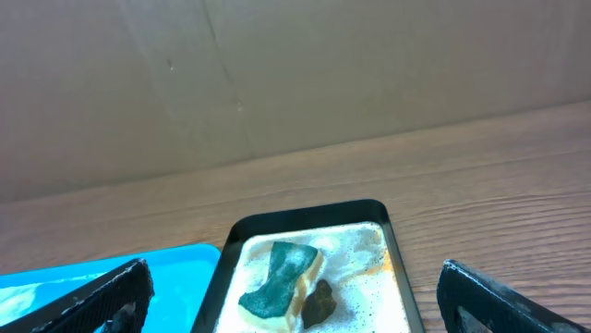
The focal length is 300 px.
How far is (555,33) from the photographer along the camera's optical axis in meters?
0.49

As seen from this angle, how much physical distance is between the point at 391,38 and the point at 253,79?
0.848 ft

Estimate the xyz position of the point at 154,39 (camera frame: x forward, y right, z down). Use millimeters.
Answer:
(548, -254, -232)

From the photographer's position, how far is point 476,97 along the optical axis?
0.55 metres

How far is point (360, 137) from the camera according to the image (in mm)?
609

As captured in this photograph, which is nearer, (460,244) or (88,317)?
(88,317)

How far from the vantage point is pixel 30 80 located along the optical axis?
61.2cm

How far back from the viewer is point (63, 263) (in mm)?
462

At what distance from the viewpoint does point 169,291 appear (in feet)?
1.15

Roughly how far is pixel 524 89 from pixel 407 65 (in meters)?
0.22

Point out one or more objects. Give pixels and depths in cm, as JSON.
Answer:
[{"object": "black tray", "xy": [309, 215], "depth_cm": 37.3}, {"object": "green sponge", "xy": [278, 278], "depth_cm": 28.7}]

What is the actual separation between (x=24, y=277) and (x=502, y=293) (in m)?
0.58

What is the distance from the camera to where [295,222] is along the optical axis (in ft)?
1.23

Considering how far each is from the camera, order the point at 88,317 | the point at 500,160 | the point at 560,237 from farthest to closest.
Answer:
the point at 500,160
the point at 560,237
the point at 88,317

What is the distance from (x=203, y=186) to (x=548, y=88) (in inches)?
26.14

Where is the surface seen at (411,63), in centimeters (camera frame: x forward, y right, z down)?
(53.3, 21.2, -18.2)

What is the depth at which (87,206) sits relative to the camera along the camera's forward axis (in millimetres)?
639
